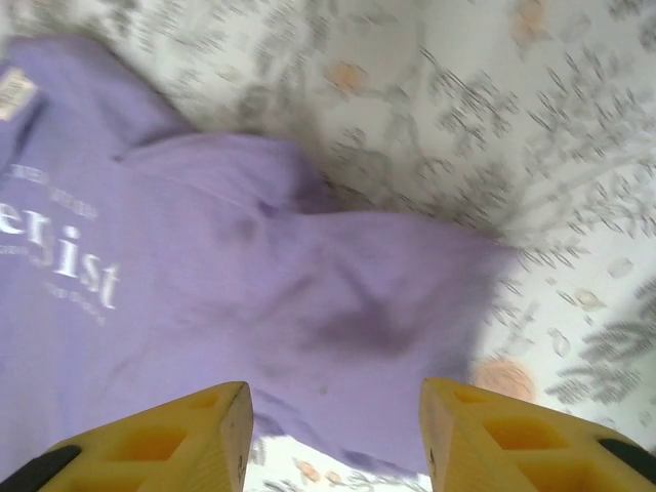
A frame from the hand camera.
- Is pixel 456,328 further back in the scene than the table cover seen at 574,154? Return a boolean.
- True
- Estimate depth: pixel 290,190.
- 20.0 cm
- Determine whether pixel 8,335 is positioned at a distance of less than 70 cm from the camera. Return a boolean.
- True
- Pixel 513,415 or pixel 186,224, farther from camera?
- Pixel 186,224
